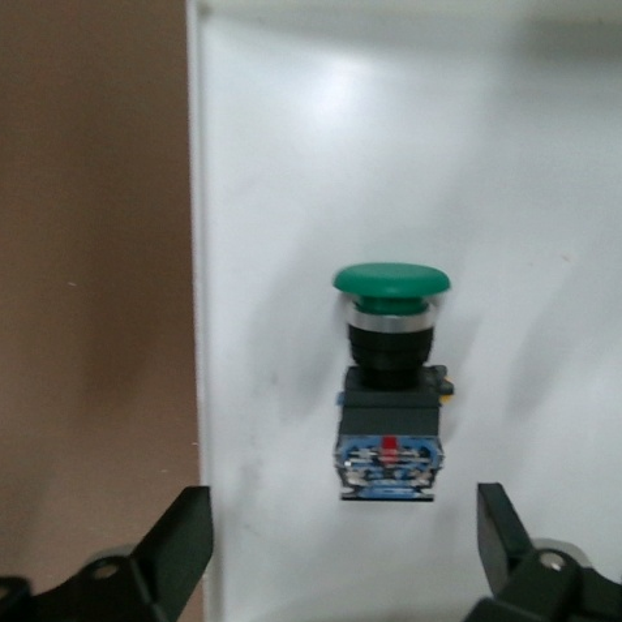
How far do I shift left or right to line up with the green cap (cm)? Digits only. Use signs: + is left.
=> -1.3
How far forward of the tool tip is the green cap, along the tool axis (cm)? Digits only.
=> 3.4
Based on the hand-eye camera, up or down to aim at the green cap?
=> up
